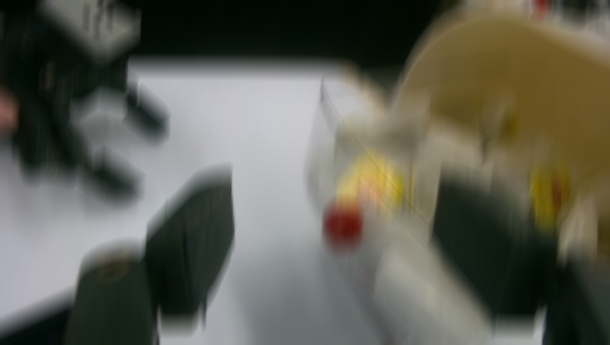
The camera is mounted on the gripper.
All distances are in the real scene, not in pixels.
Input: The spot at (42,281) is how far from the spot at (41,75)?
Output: 137 mm.
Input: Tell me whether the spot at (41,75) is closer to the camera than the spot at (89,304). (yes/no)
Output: No.
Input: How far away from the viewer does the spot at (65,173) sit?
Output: 214 mm.
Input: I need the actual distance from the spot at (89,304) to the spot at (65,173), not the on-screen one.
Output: 210 mm.
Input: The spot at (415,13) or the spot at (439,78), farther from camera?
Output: The spot at (415,13).
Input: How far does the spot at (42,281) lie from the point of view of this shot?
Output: 198 mm.
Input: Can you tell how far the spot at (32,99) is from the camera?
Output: 205 mm.
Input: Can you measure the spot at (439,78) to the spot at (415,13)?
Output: 1162 mm.
